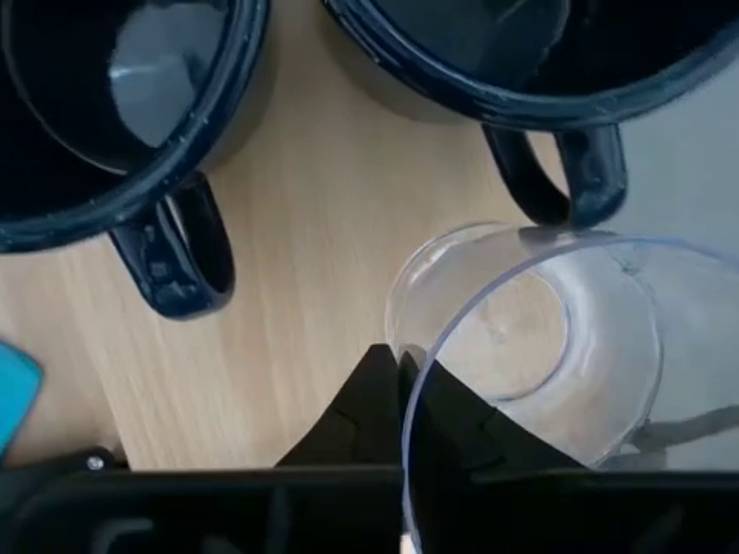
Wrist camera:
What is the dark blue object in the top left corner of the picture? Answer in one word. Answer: Mug
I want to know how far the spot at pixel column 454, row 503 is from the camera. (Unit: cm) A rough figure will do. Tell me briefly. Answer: Around 7 centimetres.
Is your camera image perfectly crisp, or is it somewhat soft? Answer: The image is somewhat soft, with little fine detail.
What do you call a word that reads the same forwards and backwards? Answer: A word that reads the same forwards and backwards is called a palindrome.
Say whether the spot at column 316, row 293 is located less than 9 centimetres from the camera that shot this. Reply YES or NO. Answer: NO
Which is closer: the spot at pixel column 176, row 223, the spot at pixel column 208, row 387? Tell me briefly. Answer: Closer: the spot at pixel column 176, row 223
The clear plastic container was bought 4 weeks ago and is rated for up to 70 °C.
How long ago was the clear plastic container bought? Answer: The clear plastic container was bought 4 weeks ago.
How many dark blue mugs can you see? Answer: You can see two dark blue mugs.
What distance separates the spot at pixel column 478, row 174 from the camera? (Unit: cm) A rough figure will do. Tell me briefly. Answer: Approximately 18 centimetres.
